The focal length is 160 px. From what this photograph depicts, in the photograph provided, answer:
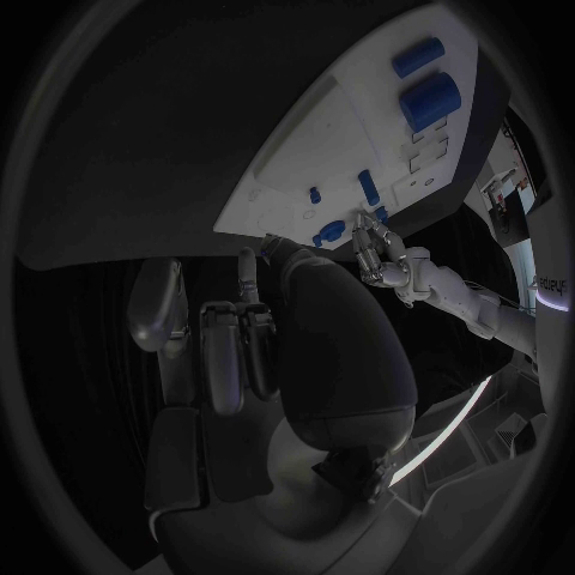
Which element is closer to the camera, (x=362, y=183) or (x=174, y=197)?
(x=174, y=197)

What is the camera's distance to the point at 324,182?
184mm

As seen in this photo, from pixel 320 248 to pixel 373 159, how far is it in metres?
0.323

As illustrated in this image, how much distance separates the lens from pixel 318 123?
0.109m

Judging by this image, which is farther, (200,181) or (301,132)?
(200,181)

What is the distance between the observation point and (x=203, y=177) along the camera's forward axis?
14.7cm

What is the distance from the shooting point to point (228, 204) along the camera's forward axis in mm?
189

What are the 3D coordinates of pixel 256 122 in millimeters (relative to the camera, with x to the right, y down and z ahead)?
(-25, -118, 114)

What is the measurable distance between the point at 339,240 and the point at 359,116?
0.338 m

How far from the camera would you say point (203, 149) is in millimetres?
118

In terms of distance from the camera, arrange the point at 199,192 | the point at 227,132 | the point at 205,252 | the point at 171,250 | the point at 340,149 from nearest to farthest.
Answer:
the point at 227,132 → the point at 340,149 → the point at 199,192 → the point at 171,250 → the point at 205,252

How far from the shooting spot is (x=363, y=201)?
0.890 ft

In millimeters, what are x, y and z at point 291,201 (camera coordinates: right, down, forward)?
(11, -101, 226)

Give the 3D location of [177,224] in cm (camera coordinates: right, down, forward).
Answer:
(-15.0, -7.0, 19.2)

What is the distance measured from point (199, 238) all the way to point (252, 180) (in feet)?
0.444

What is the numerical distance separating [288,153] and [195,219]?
0.148 m

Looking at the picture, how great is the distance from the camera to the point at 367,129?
0.434 ft

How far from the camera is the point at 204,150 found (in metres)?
0.120

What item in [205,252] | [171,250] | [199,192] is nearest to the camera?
[199,192]

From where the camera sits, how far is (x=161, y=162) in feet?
0.354

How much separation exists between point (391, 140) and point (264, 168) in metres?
0.166

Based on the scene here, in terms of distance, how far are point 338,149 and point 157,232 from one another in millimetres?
251

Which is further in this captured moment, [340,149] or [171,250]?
[171,250]
